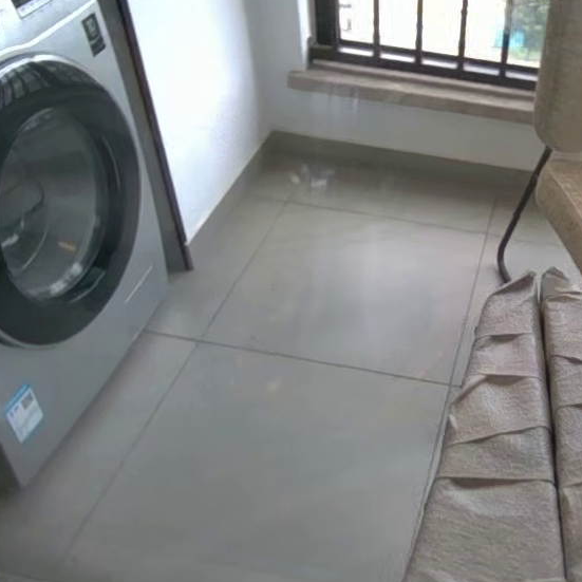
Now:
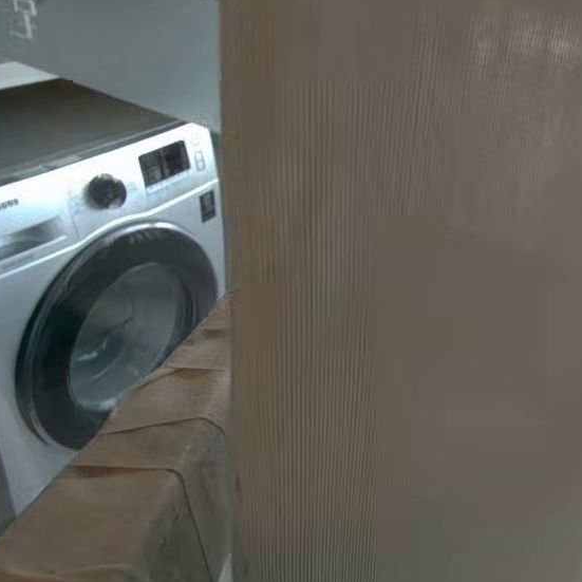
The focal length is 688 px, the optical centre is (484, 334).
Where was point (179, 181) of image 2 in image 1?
[52, 0]
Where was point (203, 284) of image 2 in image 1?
[117, 136]
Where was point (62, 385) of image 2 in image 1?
[2, 273]
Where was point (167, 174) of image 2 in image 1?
out of view
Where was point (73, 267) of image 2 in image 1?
out of view
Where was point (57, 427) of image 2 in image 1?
[14, 323]
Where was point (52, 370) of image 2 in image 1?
out of view
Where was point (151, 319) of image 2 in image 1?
[68, 183]
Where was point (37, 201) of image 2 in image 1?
out of view
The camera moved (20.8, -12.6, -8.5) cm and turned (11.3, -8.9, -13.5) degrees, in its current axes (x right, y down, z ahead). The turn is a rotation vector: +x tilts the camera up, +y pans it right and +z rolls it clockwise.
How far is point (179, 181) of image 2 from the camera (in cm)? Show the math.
Same point in image 1: (52, 0)
Lens distortion: too large to triangulate
Depth ≈ 134.1 cm
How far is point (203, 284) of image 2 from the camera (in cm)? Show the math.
Same point in image 1: (117, 136)
Lens distortion: small
Without the rotation = (117, 136) rotated by (-11.3, 8.9, 13.5) degrees = (291, 224)
Disparity in x = 291 - 203 = 88 px
Pixels from centre = 291 - 484 = -193 px
Depth = (focal length * move right - pixels from centre * move ahead) / disparity = (688 * 20.8 - (-193) * (-8.5)) / 88 = (14310.4 - 1640.5) / 88 = 12669.9 / 88 = 144.0 cm
